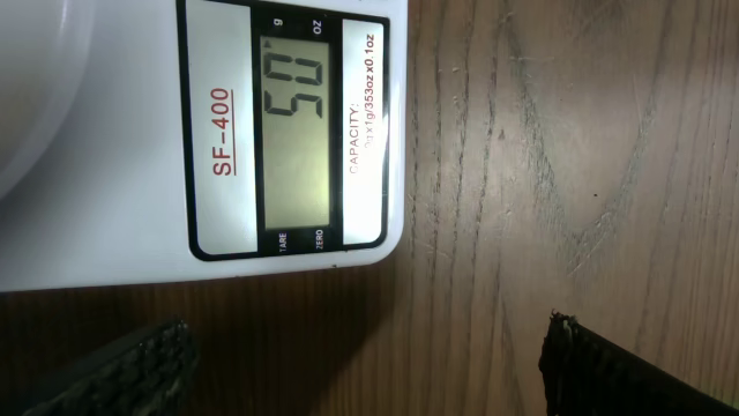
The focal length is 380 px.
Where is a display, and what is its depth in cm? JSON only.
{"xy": [296, 113], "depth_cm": 10.4}
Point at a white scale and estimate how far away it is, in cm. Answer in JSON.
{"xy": [216, 117], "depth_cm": 9.7}
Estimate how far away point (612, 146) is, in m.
0.151
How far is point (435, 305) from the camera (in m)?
0.143
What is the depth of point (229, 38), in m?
0.096
